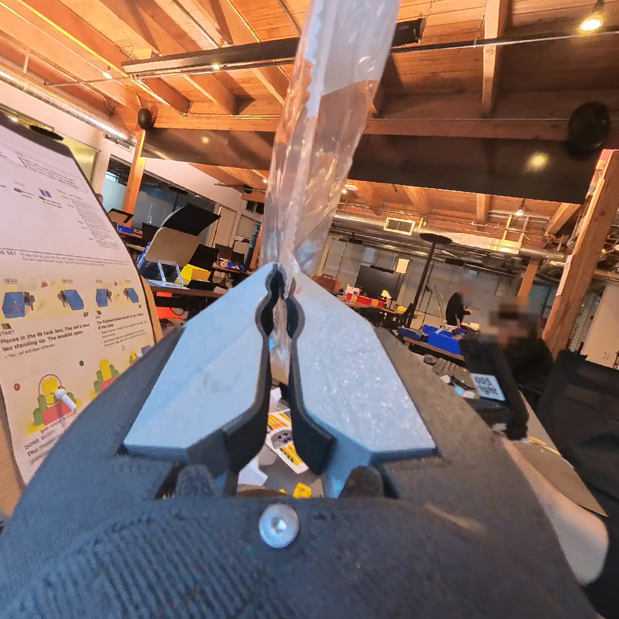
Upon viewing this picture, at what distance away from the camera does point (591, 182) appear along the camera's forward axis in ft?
12.063

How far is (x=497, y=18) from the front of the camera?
8.079 feet

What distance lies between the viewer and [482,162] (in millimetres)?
3758

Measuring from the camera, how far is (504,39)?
239.2 cm

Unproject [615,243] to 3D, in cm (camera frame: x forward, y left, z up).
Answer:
(537.6, -457.9, 101.6)

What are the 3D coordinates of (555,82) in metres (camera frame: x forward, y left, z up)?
(3.381, -2.388, 2.249)

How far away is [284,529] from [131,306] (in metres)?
0.511

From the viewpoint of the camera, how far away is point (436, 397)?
0.258 feet

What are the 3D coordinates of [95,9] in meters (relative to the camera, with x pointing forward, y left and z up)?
(3.751, 2.733, 3.794)

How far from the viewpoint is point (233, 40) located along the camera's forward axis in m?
3.402

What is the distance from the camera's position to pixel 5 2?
384.8cm

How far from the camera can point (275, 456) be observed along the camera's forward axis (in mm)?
557

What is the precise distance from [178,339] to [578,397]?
1.598 meters

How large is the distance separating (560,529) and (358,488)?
1.344ft

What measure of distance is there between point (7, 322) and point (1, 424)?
0.288ft

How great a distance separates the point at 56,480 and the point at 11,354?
1.015 feet

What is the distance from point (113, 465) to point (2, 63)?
24.328ft

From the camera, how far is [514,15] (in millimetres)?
2738
